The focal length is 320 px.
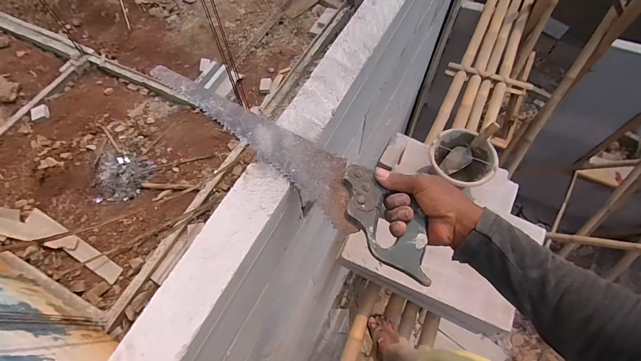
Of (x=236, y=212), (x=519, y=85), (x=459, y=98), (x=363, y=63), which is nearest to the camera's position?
(x=236, y=212)

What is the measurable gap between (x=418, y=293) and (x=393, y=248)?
2.913 feet

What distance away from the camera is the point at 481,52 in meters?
2.07

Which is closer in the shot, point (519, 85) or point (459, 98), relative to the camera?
point (459, 98)

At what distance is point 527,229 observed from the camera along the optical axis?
128.4cm

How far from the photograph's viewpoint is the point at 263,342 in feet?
2.87

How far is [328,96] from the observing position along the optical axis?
0.52m

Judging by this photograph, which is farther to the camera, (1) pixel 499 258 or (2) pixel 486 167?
(2) pixel 486 167

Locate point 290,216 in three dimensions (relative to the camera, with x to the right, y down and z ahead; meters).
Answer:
(-0.051, 0.061, 0.542)

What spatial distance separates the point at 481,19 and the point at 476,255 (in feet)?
8.25

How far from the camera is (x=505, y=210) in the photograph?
4.415 feet

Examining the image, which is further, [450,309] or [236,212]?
[450,309]

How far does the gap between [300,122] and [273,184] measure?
111 mm

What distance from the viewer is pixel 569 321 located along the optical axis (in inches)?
12.25

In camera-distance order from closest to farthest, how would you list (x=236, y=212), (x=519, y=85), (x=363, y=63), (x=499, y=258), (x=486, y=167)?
(x=499, y=258) → (x=236, y=212) → (x=363, y=63) → (x=486, y=167) → (x=519, y=85)

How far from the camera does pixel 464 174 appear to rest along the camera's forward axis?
1.44 meters

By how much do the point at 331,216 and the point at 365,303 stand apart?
112.5 centimetres

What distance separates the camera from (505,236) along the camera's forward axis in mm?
346

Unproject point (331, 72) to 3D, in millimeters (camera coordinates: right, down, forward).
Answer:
(19, -186, 542)

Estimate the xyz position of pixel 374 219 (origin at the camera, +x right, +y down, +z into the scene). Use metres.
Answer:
(0.068, 0.049, 0.401)

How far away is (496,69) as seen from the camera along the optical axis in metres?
2.01

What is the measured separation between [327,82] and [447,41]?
243.0 cm

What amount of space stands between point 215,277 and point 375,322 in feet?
3.46
